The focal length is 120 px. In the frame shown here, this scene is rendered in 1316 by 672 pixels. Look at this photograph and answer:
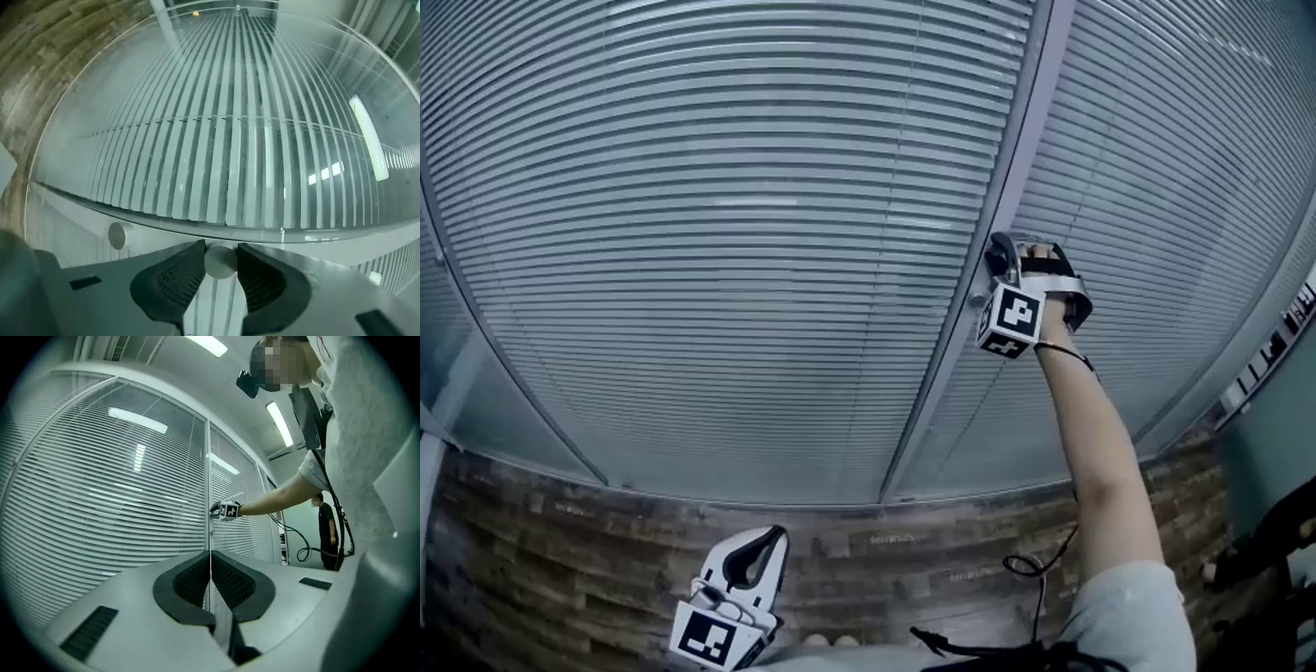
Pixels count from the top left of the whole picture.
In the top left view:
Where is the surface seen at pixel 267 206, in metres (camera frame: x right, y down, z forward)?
(0.064, 0.042, 0.125)

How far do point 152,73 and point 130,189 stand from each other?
0.934 ft

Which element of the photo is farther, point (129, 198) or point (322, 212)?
point (129, 198)

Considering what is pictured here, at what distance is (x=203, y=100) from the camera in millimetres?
194

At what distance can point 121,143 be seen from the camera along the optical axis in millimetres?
200

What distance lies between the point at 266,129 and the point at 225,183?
0.299ft

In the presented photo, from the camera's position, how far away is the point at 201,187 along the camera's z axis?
146mm

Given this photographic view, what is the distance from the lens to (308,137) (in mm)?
141

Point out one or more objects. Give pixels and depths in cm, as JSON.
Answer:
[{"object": "small round white knob", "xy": [219, 262], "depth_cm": 8.6}, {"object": "slats", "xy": [243, 133], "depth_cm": 16.0}]

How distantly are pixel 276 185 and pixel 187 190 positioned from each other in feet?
0.349

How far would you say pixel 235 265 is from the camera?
0.275ft

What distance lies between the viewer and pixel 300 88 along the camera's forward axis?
0.172 meters

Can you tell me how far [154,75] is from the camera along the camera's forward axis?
25.5cm

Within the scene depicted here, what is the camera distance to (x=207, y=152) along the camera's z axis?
16.1 cm

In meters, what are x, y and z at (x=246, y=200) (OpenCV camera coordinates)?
(0.041, 0.036, 0.132)

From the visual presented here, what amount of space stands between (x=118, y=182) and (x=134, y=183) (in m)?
0.037

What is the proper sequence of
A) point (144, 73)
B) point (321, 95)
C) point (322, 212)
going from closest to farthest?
point (322, 212) < point (321, 95) < point (144, 73)

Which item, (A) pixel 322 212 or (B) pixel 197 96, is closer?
(A) pixel 322 212
